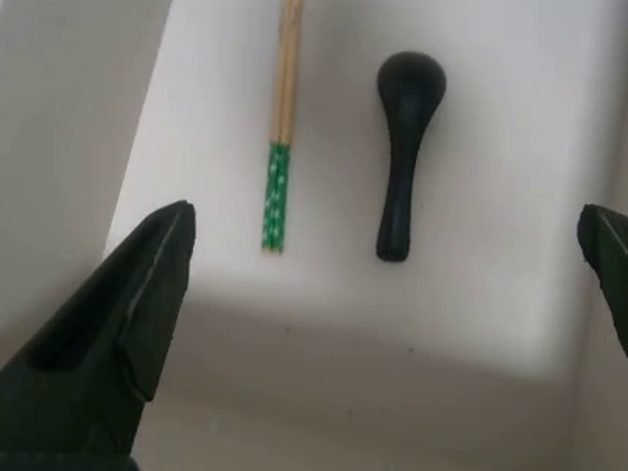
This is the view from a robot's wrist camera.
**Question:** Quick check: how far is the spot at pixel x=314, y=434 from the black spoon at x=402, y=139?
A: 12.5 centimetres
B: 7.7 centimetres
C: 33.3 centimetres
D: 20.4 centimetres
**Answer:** D: 20.4 centimetres

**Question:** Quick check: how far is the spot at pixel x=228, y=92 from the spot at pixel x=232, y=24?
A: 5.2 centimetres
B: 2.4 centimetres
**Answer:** A: 5.2 centimetres

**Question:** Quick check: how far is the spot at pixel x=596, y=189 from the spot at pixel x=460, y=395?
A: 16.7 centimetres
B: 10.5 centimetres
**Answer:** A: 16.7 centimetres

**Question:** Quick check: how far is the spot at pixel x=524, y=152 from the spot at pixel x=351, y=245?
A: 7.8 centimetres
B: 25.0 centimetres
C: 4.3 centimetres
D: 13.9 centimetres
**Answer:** D: 13.9 centimetres

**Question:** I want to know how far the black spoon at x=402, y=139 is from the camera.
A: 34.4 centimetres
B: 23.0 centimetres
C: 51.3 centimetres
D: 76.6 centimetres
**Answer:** A: 34.4 centimetres

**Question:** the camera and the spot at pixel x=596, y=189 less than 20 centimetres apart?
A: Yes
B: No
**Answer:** B: No

